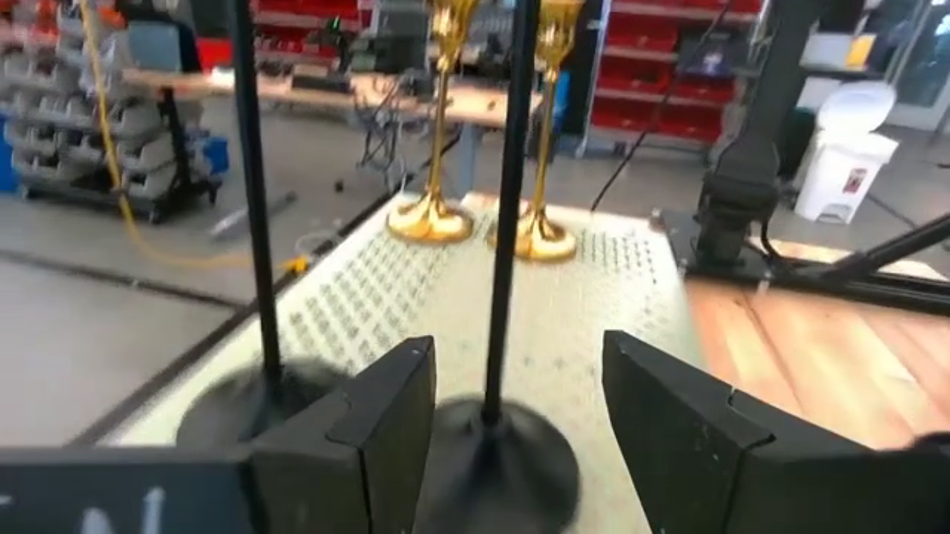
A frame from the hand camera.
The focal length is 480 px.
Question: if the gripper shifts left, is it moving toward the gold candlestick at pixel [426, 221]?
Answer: Yes.

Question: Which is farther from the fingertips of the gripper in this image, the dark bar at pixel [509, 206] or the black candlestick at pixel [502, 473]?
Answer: The black candlestick.

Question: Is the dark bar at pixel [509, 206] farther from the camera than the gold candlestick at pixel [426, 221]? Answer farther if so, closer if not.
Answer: Closer.

